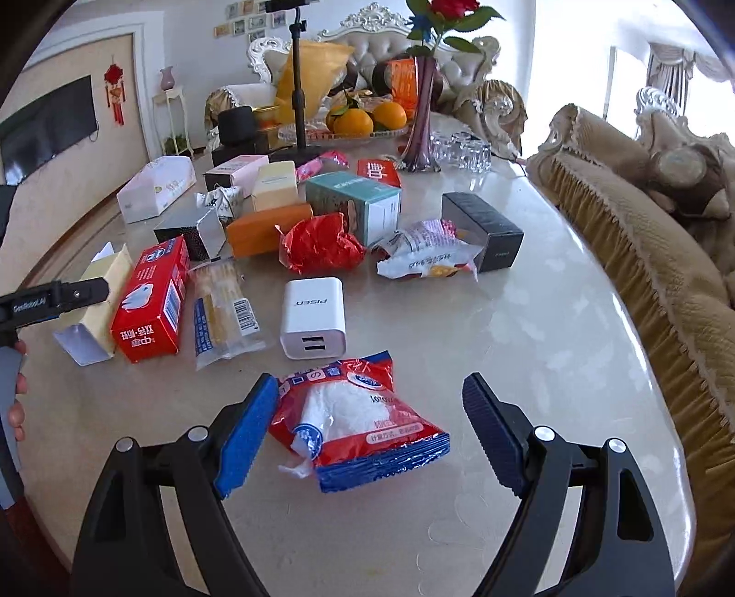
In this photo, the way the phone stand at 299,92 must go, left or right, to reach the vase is right.
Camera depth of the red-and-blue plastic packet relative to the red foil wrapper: closer.
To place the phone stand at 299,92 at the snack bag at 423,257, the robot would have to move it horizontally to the right in the image.
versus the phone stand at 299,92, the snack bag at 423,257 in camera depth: closer
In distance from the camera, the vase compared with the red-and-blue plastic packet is farther.
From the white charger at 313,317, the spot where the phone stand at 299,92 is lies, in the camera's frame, 3.5 in left, 14.0 in up and 8.2 in forward.
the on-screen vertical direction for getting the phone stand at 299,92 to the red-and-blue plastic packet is down
